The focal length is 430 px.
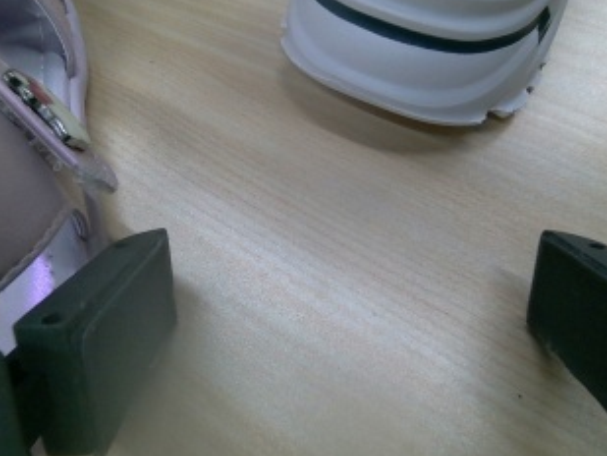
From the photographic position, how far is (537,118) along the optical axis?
127 mm

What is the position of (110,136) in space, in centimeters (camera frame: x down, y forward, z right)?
(-2.7, 12.8, -5.7)

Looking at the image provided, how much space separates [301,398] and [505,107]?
3.81 inches

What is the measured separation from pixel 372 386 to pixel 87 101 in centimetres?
11.9

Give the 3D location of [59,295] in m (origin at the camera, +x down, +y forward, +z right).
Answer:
(0.010, 0.065, -0.037)

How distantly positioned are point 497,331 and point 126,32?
0.150 meters

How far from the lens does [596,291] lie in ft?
0.228

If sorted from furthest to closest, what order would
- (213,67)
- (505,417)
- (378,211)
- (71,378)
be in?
1. (213,67)
2. (378,211)
3. (505,417)
4. (71,378)

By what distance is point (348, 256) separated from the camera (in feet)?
0.354

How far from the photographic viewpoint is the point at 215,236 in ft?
0.366

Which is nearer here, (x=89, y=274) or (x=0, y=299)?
(x=89, y=274)

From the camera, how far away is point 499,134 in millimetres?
124

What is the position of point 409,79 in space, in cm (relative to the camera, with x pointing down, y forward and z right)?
(-3.8, 10.7, 2.7)

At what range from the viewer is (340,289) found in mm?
104

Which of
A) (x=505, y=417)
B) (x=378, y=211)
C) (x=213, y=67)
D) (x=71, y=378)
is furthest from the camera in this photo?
(x=213, y=67)

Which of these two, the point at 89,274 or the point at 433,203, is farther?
the point at 433,203

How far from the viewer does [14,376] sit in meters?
0.058

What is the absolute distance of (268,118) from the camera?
129 mm

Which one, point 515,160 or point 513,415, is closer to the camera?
point 513,415

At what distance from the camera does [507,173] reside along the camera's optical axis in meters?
0.118

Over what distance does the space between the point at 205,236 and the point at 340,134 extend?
0.161 feet

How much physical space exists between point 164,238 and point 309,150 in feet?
0.175

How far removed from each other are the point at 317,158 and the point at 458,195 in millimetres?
40
